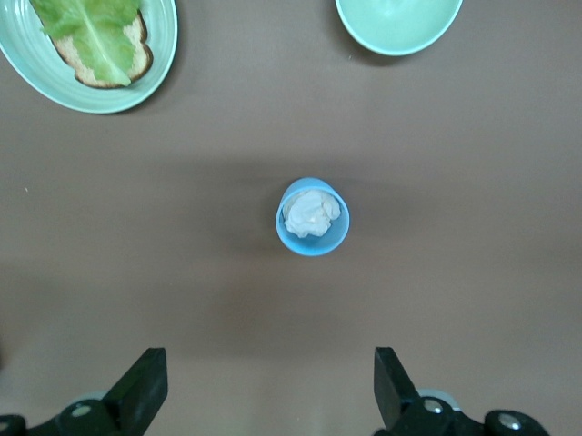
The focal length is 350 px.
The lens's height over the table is 45.8 centimetres.
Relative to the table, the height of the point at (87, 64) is 3.4 centimetres.
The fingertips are 32.2 centimetres off the table.
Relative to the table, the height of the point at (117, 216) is 0.0 centimetres.
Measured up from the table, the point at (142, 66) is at 1.8 centimetres.
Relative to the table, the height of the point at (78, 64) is 2.1 centimetres.
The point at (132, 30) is 1.7 centimetres above the table.
